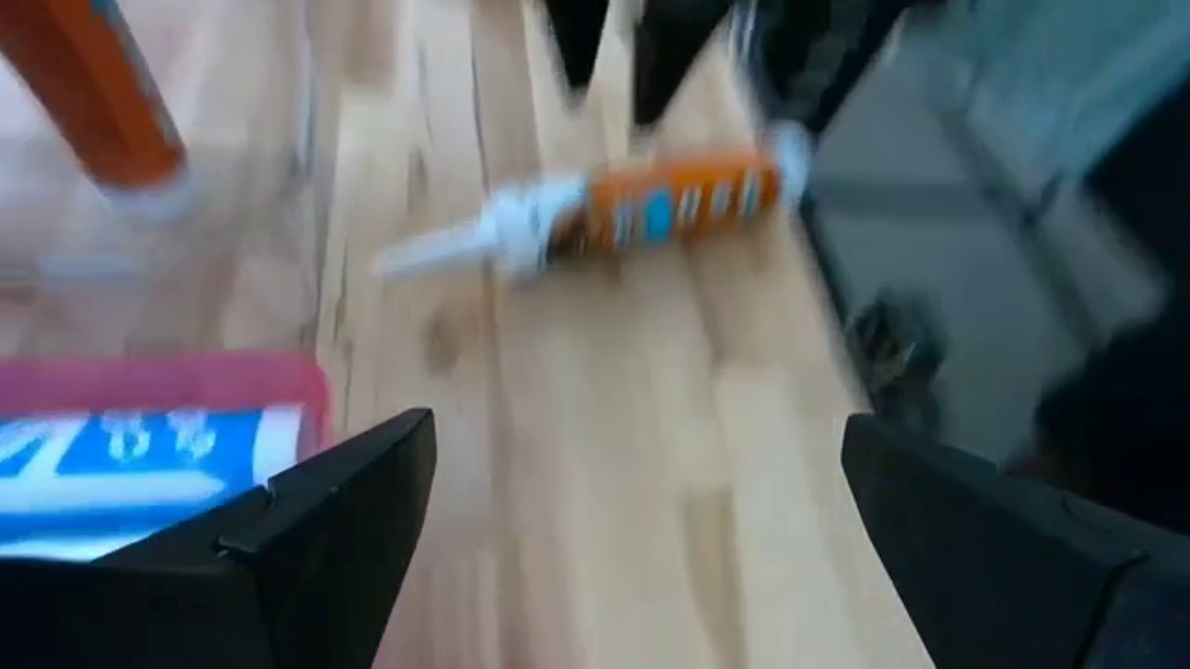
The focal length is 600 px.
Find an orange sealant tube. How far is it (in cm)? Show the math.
Position in the image: (67, 45)
Endpoints: (57, 124), (150, 79)
Span in the image = √((150 − 57)² + (124 − 79)²) = 103 px
Physical span ≈ 4.5 cm
Depth = focal length × physical span ÷ span in the image = 600 × 4.5 ÷ 103 = 26.2 cm
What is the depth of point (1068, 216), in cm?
201.2
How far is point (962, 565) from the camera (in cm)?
7.9
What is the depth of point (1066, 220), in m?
2.005
